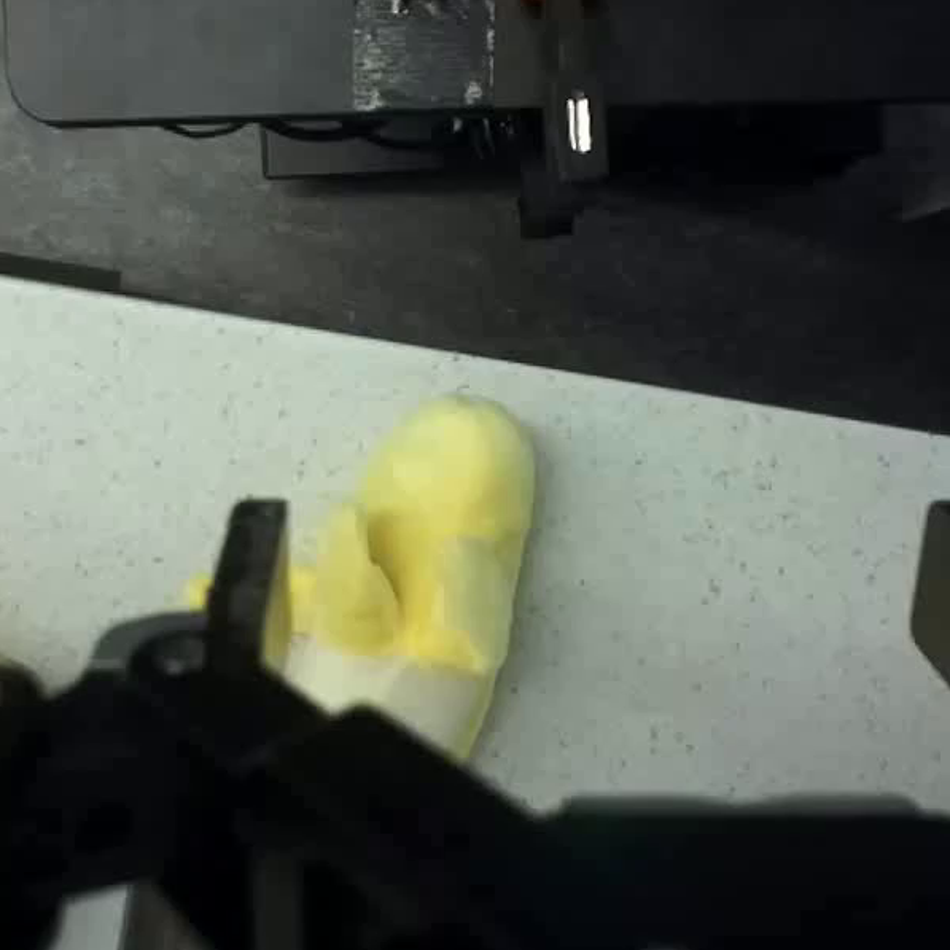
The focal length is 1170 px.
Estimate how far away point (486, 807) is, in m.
0.088
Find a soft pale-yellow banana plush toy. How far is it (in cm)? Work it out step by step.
Location: (406, 584)
Endpoints: (324, 527), (513, 593)
Apparent span = √((513 - 324)² + (593 - 527)²) = 200 px
True span ≈ 5.6 cm
Depth = focal length · true span / apparent span = 1170 · 5.6 / 200 = 32.8 cm
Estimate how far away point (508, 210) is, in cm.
132.7
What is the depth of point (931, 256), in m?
1.250
